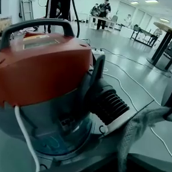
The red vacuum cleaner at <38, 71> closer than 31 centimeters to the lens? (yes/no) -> yes
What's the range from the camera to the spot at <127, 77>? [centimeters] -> The depth is 98.3 centimeters.
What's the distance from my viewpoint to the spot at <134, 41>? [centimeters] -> 319.3 centimeters, roughly.
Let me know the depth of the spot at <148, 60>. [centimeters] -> Close to 173.4 centimeters.
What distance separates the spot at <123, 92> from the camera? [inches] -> Approximately 30.0 inches.
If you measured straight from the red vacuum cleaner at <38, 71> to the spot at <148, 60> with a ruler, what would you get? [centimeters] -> It comes to 219.8 centimeters.
